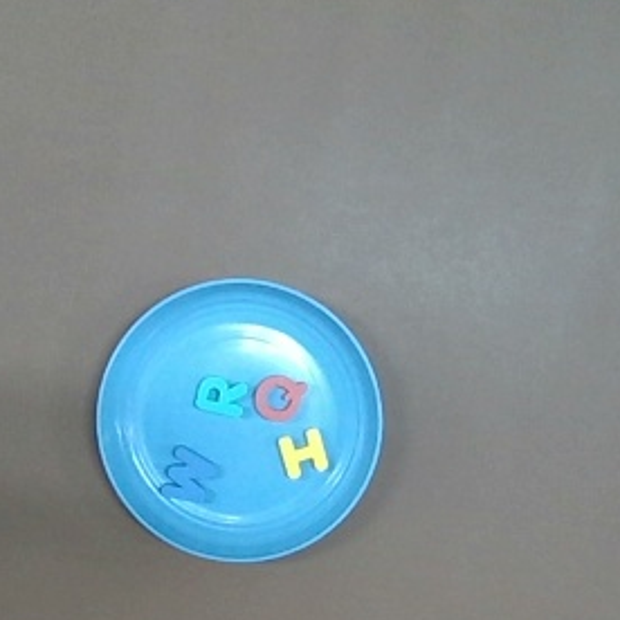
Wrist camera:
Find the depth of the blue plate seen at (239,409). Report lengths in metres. Roughly 0.616 m.
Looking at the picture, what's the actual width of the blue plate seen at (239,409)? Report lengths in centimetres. Best guess: 19.6 cm.
